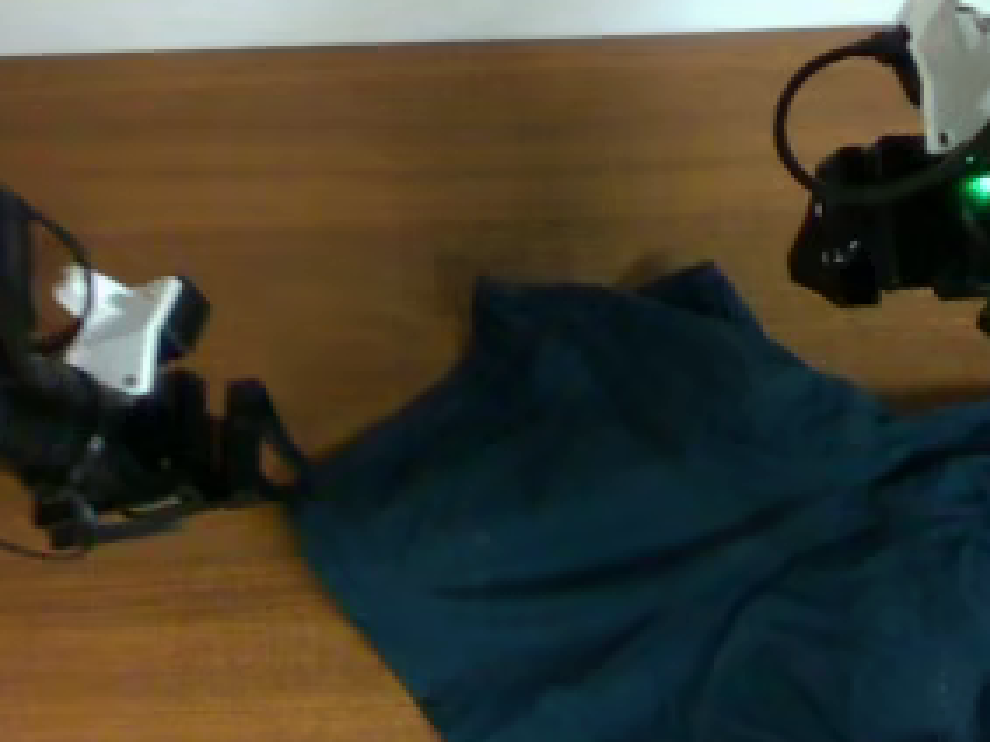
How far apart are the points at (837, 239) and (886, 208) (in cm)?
2.8
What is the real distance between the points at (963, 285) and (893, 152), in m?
0.07
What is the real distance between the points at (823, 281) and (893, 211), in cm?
5.9
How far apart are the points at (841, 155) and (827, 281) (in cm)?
5.7
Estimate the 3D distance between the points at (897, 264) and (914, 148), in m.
0.05
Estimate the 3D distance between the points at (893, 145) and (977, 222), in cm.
5.0
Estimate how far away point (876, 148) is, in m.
0.68
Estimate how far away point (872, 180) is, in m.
0.68
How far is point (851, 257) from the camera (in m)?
0.69
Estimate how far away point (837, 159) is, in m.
0.69
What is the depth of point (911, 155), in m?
0.68
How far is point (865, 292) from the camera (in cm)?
69.6
